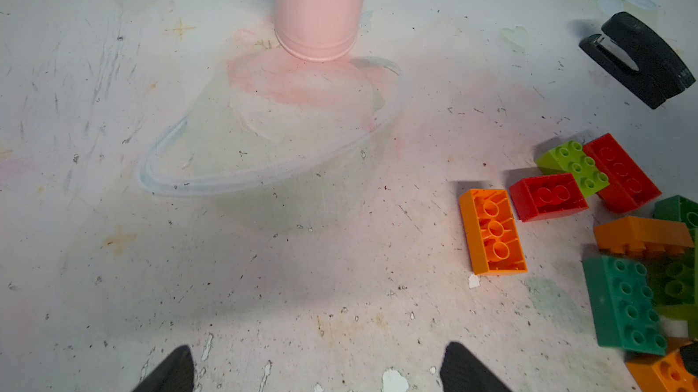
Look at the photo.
Input: What's the sideways direction that gets the gripper in line with the black stapler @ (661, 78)?
Output: right
Input: Would the gripper's fingertips be past the black stapler after a 6.4 in push forward? Write 1 for yes and 0 for no.
Output: 0
